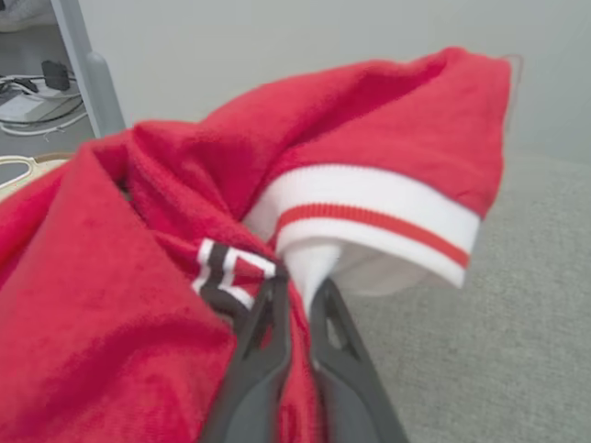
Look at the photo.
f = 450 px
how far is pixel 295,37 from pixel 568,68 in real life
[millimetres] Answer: Looks like 343 mm.
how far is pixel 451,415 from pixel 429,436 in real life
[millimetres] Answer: Looks like 11 mm.
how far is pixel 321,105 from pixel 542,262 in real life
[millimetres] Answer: Looks like 148 mm.
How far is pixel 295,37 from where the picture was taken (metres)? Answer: That's 0.633 m.
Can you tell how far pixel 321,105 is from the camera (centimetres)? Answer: Depth: 12.0 cm.
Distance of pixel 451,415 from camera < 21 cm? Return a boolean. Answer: True
